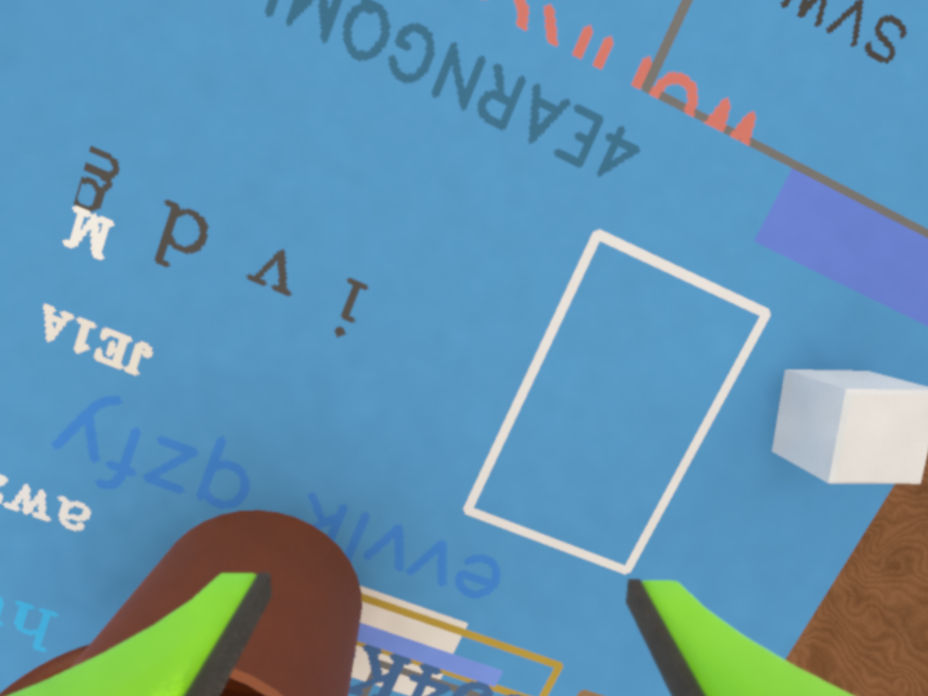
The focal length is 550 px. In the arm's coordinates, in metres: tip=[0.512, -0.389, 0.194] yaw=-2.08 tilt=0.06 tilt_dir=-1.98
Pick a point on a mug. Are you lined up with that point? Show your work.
Mug: at (283, 643)
Where the gripper would land: (431, 390)
Offset right in the image ≈ -0.044 m
Offset up in the image ≈ -0.059 m
Image right, in the arm's axes = (cos(yaw), sin(yaw)) = (cos(-2.08), sin(-2.08)) = (-0.487, -0.873)
Image up, in the arm's axes = (-sin(yaw), cos(yaw)) = (0.873, -0.487)
Move = offset right × image right + offset up × image up = -0.044 × (-0.487, -0.873) + (-0.059) × (0.873, -0.487) = (-0.030, 0.067) m
Goal = tip + move = (0.512, -0.389) + (-0.030, 0.067) = (0.482, -0.322) m
Length of the move = √((-0.030)² + 0.067²) = 0.073 m
Lined up (within 0.02 m)? 0.073 ≥ 0.02, so no
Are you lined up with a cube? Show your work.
Cube: at (854, 426)
Where the gripper would land: (431, 390)
Offset right in the image ≈ 0.144 m
Offset up in the image ≈ -0.003 m
Image right, in the arm's axes = (cos(yaw), sin(yaw)) = (cos(-2.08), sin(-2.08)) = (-0.487, -0.873)
Image up, in the arm's axes = (-sin(yaw), cos(yaw)) = (0.873, -0.487)
Move = offset right × image right + offset up × image up = 0.144 × (-0.487, -0.873) + (-0.003) × (0.873, -0.487) = (-0.073, -0.124) m
Goal = tip + move = (0.512, -0.389) + (-0.073, -0.124) = (0.439, -0.513) m
Length of the move = √((-0.073)² + (-0.124)²) = 0.144 m
Lined up (within 0.02 m)? 0.144 ≥ 0.02, so no
